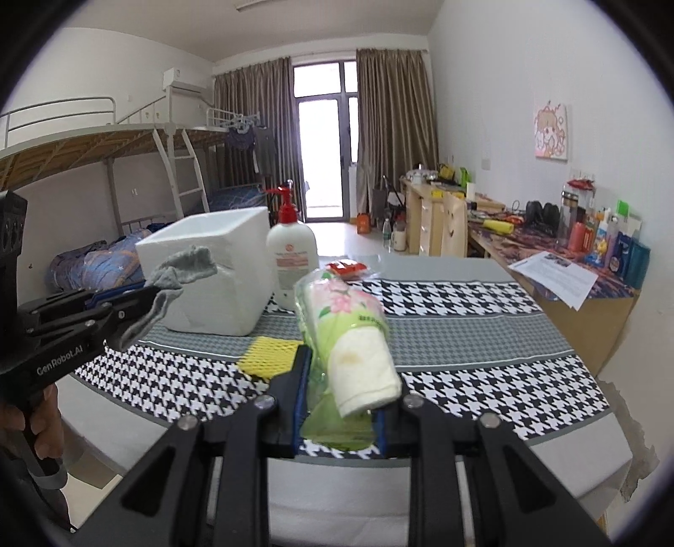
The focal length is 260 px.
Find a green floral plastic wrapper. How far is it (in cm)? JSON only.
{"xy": [342, 303], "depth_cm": 10.9}
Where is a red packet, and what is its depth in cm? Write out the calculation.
Location: (346, 268)
Opposite edges: (326, 268), (365, 271)
Size in pixels = √((365 − 326)² + (271 − 268)²) = 39 px
Real size ≈ 8.6 cm
Distance from the camera = focal length × real size / size in pixels = 260 × 8.6 / 39 = 57.3 cm
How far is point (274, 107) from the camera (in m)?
3.080
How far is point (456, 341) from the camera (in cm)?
34.0
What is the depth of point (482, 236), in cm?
79.4
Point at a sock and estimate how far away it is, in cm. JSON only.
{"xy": [176, 268], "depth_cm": 17.6}
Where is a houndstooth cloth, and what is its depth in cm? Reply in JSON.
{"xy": [441, 336], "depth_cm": 35.3}
